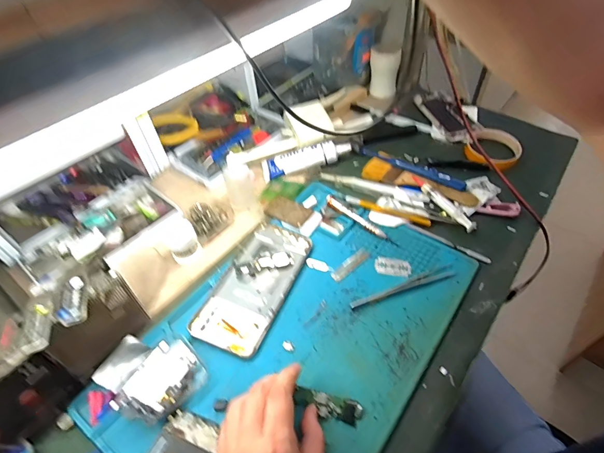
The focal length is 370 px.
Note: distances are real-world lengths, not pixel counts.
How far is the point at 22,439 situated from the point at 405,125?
0.62 metres

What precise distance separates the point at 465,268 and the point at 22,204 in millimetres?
598

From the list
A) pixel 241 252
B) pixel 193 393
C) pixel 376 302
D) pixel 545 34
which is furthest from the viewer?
pixel 241 252

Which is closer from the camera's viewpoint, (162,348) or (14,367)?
(14,367)

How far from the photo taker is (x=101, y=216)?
51.4cm

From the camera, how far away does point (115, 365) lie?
1.154ft

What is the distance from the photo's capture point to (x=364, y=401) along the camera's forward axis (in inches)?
13.18

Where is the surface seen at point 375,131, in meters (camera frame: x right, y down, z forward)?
(0.129, -0.164, 0.629)

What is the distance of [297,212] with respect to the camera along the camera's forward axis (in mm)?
491

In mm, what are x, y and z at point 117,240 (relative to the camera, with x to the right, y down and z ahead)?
(-236, 18, 492)

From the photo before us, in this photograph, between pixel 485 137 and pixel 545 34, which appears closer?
pixel 545 34

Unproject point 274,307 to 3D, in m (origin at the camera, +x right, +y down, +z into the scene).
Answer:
(-0.029, 0.089, 0.406)

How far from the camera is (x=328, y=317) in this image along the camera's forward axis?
396 millimetres

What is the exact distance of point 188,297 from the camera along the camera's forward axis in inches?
16.83

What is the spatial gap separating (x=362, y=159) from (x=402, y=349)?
0.31 meters

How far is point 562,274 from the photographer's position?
100.1 cm

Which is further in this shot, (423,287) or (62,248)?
(62,248)

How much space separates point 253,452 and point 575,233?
1037 millimetres

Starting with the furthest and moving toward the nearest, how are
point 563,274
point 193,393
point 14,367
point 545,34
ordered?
point 563,274, point 193,393, point 14,367, point 545,34

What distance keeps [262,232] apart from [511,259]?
0.31 meters

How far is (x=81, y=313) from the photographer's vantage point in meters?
0.32

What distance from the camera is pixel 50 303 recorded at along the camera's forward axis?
0.33m

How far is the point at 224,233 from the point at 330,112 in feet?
1.00
